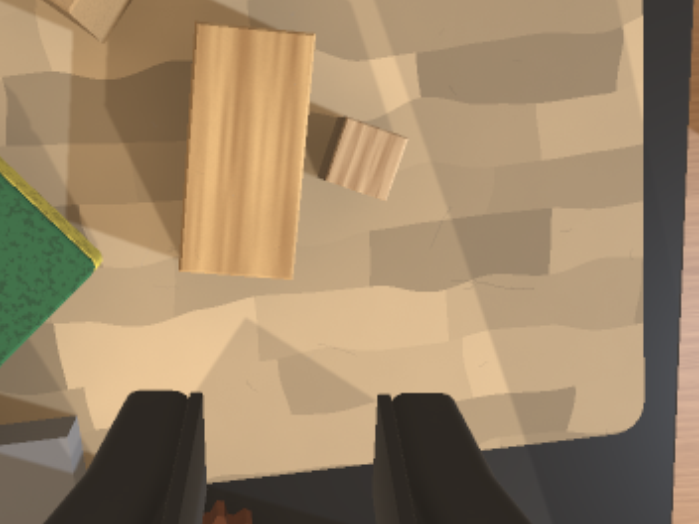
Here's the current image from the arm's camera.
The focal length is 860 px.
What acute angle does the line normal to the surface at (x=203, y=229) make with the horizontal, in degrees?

90 deg.

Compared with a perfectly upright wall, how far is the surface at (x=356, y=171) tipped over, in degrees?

90 deg.

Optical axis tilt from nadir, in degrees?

13 deg.

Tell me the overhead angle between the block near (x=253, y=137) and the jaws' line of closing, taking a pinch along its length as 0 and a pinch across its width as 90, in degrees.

85 deg.

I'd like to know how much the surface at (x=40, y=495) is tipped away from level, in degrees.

0 deg.

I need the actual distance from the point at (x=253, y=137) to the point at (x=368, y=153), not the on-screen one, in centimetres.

4 cm.

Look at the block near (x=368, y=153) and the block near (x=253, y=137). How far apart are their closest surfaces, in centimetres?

1 cm.

